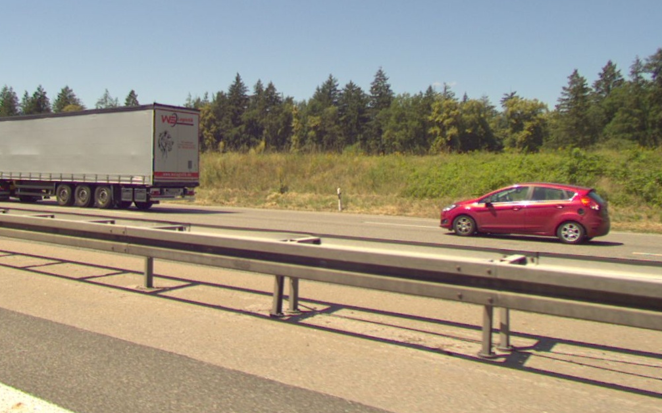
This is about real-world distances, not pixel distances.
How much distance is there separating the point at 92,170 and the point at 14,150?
5.69m

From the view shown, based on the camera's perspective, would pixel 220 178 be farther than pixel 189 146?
Yes

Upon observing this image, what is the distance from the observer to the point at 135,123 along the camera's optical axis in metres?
23.9

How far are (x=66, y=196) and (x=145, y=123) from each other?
798 cm

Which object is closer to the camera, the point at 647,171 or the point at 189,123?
the point at 189,123

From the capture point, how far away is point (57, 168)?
26433mm

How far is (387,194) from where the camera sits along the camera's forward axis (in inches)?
1182

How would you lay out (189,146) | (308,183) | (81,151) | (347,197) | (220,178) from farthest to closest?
(308,183) → (347,197) → (81,151) → (220,178) → (189,146)

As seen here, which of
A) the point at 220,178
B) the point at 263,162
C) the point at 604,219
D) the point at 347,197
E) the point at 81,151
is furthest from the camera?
the point at 263,162

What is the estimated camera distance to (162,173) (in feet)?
75.9

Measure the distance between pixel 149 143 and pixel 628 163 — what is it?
18313 millimetres

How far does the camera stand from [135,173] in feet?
78.1

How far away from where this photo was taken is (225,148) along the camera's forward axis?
24.1 meters

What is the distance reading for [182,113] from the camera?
73.4 feet

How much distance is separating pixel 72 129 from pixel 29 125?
324 cm

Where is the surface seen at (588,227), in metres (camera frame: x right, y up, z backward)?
(5.77, -0.42, -16.11)

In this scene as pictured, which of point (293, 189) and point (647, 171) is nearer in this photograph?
point (647, 171)

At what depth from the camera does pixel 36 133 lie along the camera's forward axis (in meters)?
27.4

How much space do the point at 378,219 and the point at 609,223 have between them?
8.20 m

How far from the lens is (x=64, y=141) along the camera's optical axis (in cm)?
2614

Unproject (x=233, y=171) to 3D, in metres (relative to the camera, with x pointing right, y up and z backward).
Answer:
(-3.68, 1.27, -24.44)

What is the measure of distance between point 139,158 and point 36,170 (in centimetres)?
685

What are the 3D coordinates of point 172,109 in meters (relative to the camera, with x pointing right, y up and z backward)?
(-5.67, 3.36, -22.85)
